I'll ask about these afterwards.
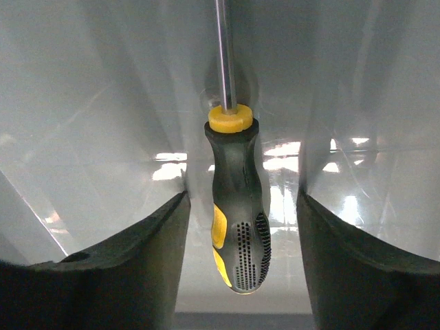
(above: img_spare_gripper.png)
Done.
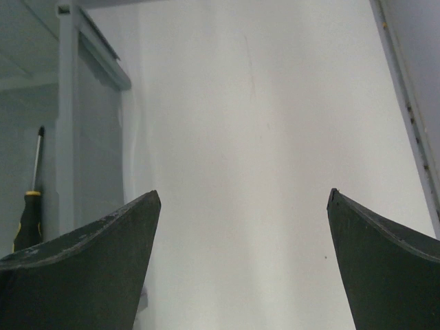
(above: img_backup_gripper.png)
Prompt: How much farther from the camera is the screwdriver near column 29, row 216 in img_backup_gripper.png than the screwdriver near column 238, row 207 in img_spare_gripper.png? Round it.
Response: 27 cm

